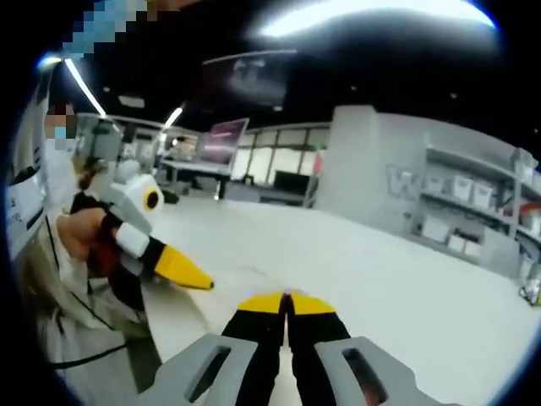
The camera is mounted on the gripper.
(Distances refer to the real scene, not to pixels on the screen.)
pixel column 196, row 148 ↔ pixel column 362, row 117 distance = 4.8 metres.
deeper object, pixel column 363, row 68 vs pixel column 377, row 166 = Pixel column 377, row 166.
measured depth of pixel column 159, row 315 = 0.1 metres.
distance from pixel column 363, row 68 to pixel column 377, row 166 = 1.6 metres.
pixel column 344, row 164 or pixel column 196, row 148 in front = Pixel column 344, row 164.
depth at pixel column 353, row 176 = 2.7 metres.
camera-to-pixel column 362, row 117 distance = 2.6 metres.
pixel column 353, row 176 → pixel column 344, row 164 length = 0.3 metres.
